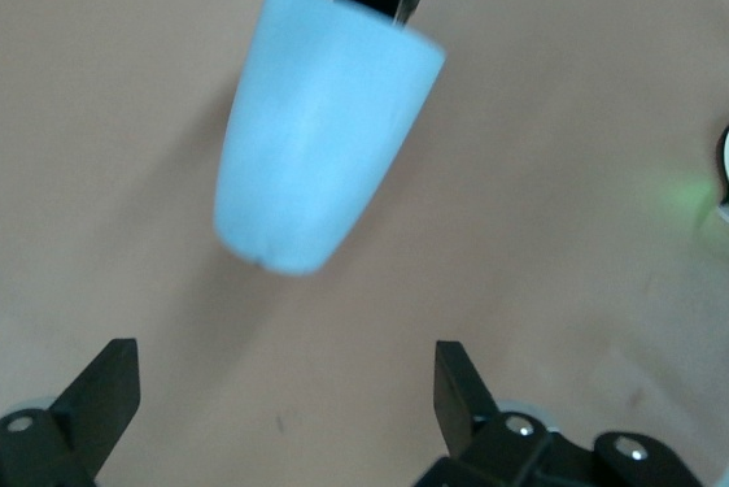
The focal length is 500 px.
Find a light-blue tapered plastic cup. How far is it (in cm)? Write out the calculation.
Location: (335, 83)
Endpoints: (251, 261), (365, 6)
Apparent span = √((365 − 251)² + (261 − 6)²) = 279 px
Real span ≈ 10.7 cm
Depth = focal length × real span ÷ apparent span = 500 × 10.7 ÷ 279 = 19.2 cm
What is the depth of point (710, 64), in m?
0.687
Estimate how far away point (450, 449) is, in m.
0.127
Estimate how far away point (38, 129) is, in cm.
52.0
